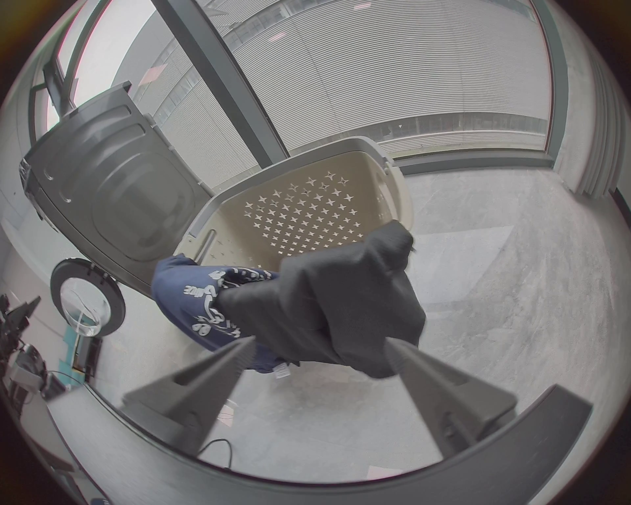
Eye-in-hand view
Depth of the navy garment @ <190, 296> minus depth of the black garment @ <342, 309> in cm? 4.5 centimeters.
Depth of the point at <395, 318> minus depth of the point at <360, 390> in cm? -18.1 centimeters.
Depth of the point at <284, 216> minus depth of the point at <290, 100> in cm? -16.7 centimeters.
